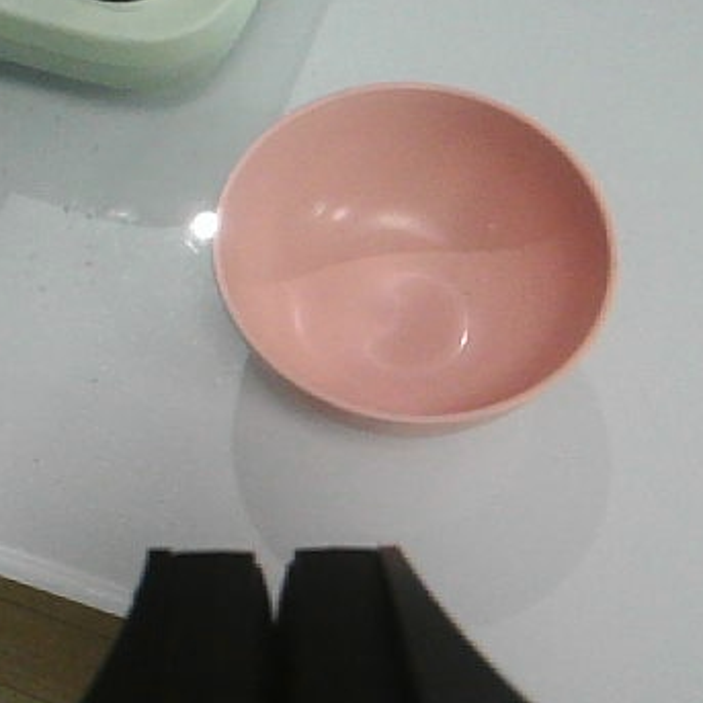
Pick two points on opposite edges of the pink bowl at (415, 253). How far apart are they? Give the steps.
True size ≈ 13.2 cm
Opposite edges: (216, 255), (613, 255)
Size in pixels = 613 − 216 = 397 px
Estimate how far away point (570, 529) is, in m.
0.352
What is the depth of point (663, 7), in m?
0.463
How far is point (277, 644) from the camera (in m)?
0.098
